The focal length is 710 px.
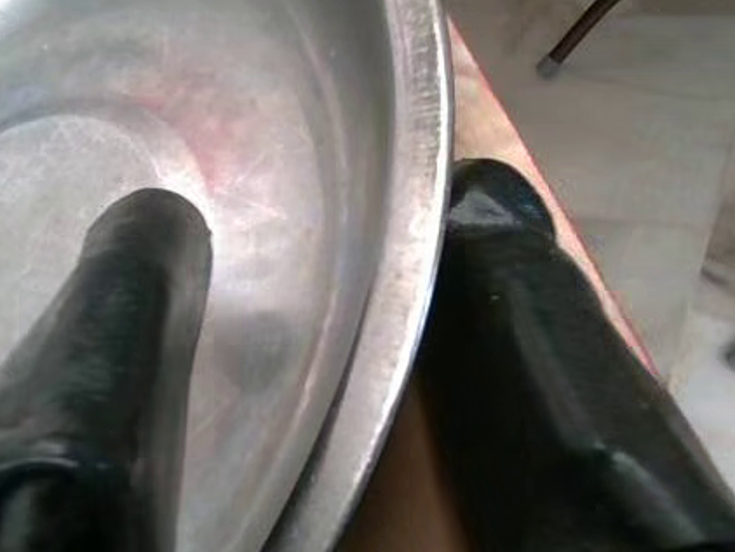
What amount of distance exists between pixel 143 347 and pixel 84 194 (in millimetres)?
83

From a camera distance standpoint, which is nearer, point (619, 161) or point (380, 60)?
point (380, 60)

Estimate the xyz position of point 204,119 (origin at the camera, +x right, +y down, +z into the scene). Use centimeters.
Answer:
(-3.0, -2.9, 12.7)

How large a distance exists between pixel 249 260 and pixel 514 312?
0.058m

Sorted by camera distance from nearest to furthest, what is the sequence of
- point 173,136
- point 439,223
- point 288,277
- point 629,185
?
point 439,223 < point 288,277 < point 173,136 < point 629,185

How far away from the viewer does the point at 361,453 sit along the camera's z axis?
62 millimetres

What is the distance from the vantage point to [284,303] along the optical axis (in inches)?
4.12

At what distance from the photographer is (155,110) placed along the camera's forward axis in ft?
0.441

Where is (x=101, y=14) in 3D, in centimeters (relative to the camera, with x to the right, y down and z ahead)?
(-5.7, -5.6, 14.9)

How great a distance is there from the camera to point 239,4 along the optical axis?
0.423 ft

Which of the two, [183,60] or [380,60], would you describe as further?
[183,60]

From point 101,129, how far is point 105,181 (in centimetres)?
1.4

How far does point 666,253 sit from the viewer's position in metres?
0.858

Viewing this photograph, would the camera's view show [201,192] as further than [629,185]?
No

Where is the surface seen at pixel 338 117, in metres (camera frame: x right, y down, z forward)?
(-0.005, -0.024, 0.107)

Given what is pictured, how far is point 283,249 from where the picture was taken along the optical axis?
0.358ft

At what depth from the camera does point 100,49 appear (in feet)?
0.482

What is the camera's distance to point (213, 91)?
129mm

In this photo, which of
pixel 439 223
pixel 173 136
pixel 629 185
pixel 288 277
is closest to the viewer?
pixel 439 223

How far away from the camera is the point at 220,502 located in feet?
0.302

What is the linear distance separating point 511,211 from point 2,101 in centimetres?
13.1

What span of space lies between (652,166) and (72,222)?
0.884 metres

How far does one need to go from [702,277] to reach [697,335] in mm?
71
